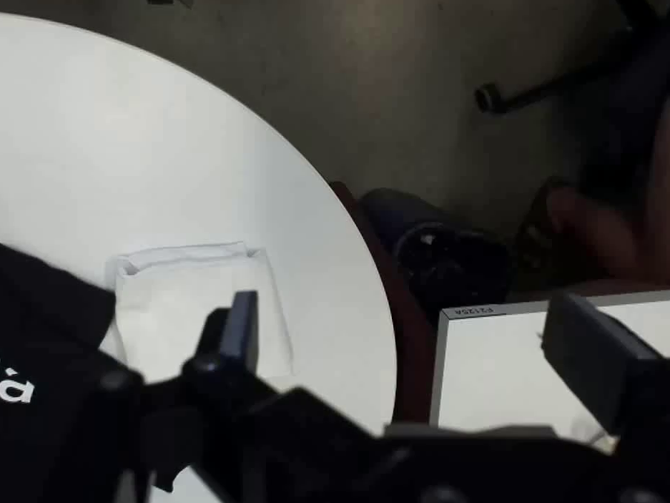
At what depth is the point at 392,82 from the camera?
124.2 centimetres

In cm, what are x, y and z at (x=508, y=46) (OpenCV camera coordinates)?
(40.6, -48.4, 126.6)

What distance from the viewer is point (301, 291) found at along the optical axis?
60.5cm

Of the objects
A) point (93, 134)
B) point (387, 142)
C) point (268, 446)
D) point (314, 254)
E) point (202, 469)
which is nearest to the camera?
point (268, 446)

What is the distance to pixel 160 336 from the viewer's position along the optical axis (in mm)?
565

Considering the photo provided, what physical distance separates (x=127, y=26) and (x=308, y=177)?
0.777m

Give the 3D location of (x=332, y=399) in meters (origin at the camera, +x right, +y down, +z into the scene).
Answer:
(-0.004, 0.190, 0.672)

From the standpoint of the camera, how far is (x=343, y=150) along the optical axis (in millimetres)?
1276

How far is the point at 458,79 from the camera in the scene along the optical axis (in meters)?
1.272

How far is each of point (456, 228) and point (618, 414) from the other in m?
0.924

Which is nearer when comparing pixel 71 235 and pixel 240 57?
pixel 71 235

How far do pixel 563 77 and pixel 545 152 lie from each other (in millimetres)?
205

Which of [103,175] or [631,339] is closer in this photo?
[631,339]

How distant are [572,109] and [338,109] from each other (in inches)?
23.50

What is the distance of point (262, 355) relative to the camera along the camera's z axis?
0.591m

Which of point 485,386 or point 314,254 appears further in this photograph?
point 485,386

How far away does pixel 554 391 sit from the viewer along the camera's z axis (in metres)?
0.744

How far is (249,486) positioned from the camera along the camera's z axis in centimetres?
9.9

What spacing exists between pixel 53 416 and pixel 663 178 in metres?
0.994

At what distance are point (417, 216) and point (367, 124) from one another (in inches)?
11.60

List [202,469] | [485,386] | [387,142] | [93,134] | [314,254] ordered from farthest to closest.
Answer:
[387,142] > [485,386] > [314,254] > [93,134] > [202,469]

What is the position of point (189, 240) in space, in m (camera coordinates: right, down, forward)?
(-0.158, -0.012, 0.559)

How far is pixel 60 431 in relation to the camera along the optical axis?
2.001ft
